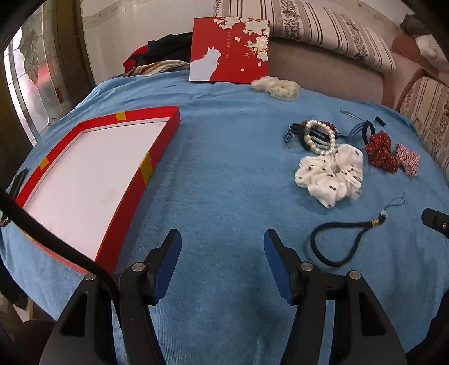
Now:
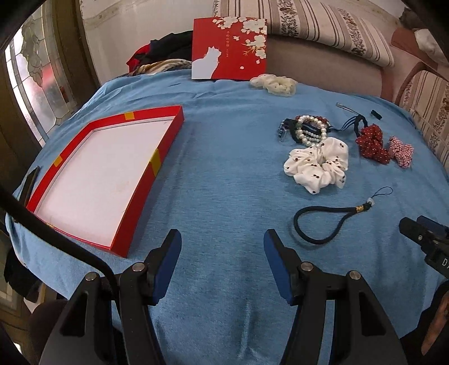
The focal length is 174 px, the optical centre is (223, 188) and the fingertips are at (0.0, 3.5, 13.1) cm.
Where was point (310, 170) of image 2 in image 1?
[325, 180]
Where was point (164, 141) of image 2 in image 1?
[156, 145]
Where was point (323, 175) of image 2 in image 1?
[340, 186]
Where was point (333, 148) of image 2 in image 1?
[348, 156]
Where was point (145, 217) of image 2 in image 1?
[135, 229]
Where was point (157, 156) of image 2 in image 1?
[148, 161]
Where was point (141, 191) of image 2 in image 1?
[130, 200]
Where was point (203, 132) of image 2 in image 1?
[201, 136]
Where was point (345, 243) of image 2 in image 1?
[362, 262]
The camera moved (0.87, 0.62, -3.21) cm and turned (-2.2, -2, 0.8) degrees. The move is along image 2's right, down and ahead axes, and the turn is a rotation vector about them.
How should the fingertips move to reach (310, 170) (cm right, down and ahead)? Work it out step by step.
In image 1: (325, 180)
Lens distortion: too large to triangulate
Estimated depth ≈ 18.5 cm
Right of the camera ≈ 10.2 cm
Down from the camera ≈ -2.1 cm
Offset = (right, down, depth) - fingertips = (10.2, -2.1, 18.5) - (0.0, 3.5, 13.1) = (10.2, -5.6, 5.4) cm
Between the fingers? no
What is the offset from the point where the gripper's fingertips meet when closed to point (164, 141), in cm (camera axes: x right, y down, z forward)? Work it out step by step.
In image 1: (156, 145)
Lens distortion: small
With the camera's turn undone = (156, 145) rotated by (2.2, 2, -0.8) degrees = (162, 139)
Shift in x = 162 - 164 = -2 px, too small to triangulate
Estimated depth ≈ 22.7 cm
Right of the camera ≈ -8.3 cm
Down from the camera ≈ -6.5 cm
Offset = (right, down, depth) - fingertips = (-8.3, -6.5, 22.7) - (0.0, 3.5, 13.1) = (-8.3, -10.0, 9.6) cm
Between the fingers? no
